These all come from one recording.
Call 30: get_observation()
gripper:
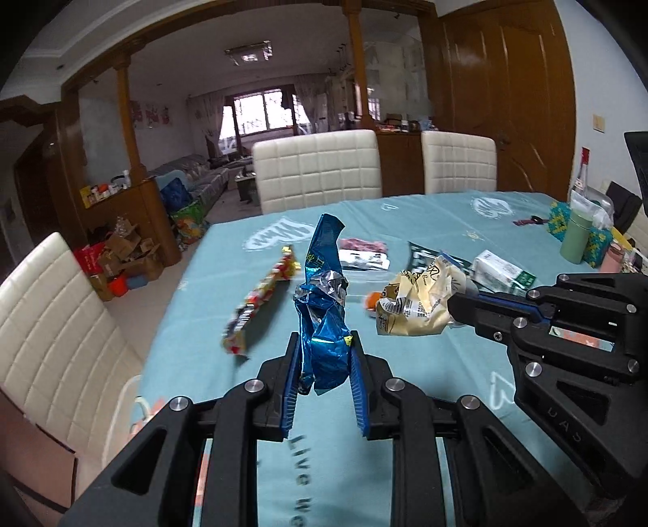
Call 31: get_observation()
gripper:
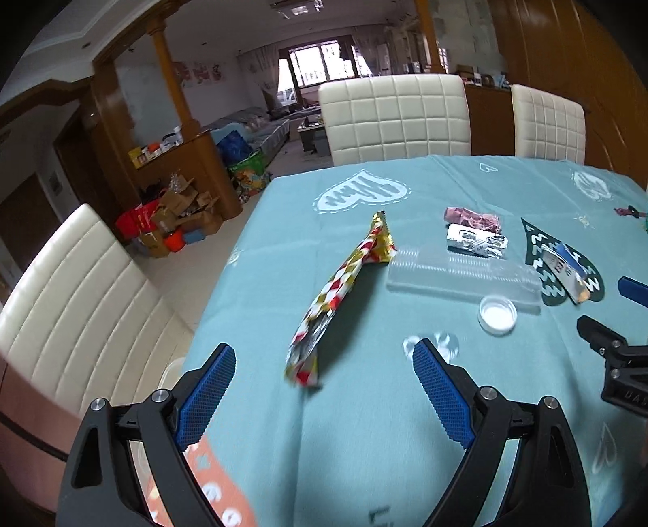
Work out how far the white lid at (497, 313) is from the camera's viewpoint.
20cm

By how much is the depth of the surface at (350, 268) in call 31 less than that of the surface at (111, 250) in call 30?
140cm

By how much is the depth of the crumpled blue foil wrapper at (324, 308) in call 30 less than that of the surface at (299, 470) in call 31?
2cm

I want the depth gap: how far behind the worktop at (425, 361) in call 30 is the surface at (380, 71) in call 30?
166cm

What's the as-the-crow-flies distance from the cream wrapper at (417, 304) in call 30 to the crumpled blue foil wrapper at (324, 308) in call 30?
6cm

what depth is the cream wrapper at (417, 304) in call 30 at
14cm

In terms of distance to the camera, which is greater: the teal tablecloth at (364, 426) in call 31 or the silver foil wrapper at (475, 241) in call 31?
the silver foil wrapper

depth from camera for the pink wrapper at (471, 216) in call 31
28cm

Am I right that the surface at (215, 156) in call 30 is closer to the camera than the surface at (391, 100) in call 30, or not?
nope

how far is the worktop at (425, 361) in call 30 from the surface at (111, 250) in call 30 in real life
248cm

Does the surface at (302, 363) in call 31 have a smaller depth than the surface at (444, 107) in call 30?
yep

